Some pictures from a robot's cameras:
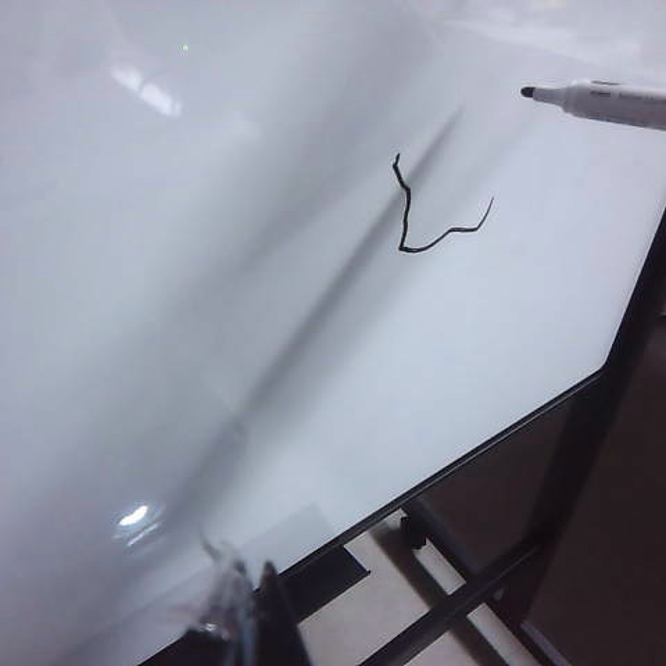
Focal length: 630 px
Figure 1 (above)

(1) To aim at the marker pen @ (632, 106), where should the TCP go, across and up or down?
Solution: Translate 13.0 cm to the right and 3.8 cm up.
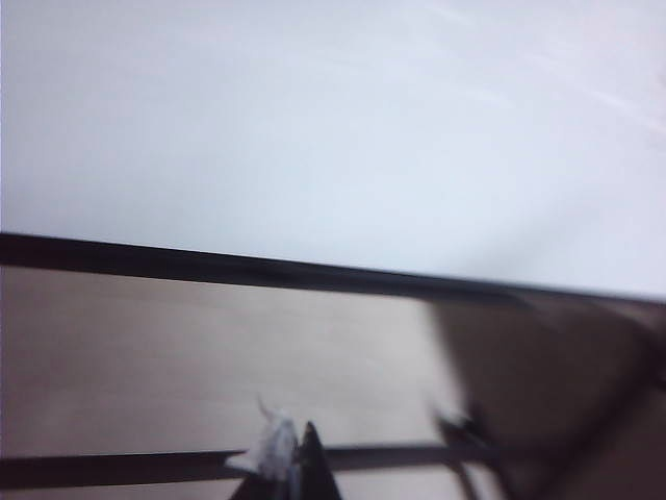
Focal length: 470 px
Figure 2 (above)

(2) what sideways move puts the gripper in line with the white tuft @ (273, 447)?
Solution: Best guess: 0.3 cm to the left.
